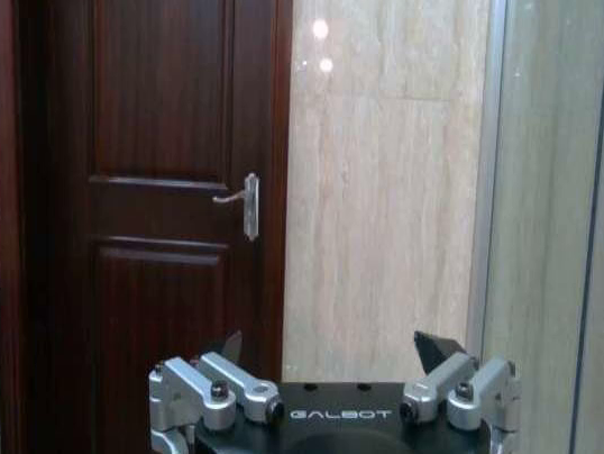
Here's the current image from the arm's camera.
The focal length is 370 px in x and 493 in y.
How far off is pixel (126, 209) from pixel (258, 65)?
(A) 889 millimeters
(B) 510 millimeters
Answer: B
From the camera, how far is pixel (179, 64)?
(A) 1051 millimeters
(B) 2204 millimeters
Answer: A
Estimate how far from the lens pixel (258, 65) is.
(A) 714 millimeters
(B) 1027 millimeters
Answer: B
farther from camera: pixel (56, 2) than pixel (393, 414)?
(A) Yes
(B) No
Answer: A
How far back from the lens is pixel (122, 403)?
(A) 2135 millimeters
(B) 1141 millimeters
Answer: B
